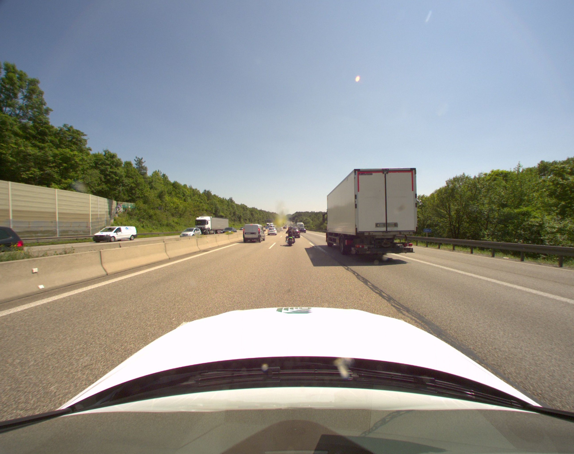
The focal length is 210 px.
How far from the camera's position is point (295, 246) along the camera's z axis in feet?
56.7

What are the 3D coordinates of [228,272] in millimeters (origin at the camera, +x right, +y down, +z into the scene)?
(-2187, 1593, 7483)

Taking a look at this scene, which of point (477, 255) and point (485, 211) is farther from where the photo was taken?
point (485, 211)

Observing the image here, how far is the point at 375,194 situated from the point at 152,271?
29.5ft

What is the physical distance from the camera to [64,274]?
582cm

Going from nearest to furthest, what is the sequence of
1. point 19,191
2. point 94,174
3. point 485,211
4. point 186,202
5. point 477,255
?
point 477,255 → point 485,211 → point 19,191 → point 94,174 → point 186,202

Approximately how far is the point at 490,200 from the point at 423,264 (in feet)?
55.3

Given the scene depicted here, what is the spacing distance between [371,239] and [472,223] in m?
20.0

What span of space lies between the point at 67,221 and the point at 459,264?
37.5 meters

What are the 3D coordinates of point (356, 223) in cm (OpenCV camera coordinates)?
(269, -10, 883)

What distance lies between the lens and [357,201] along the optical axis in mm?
8599

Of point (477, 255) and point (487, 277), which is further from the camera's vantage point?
point (477, 255)

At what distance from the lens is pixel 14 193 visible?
67.3 ft

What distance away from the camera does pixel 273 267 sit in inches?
322

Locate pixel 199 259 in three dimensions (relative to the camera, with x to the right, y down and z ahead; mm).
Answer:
(-4460, 1634, 10495)

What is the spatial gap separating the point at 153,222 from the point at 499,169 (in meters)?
63.0

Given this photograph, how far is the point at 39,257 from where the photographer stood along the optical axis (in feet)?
17.4

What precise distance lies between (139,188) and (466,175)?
62.5m

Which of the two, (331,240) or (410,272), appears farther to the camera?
(331,240)

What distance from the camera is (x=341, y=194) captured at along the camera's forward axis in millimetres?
11447

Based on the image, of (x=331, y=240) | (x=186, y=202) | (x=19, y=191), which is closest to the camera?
(x=331, y=240)

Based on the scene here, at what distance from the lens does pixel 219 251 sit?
14.3 meters

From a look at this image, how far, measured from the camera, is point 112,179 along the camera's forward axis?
38.0 meters
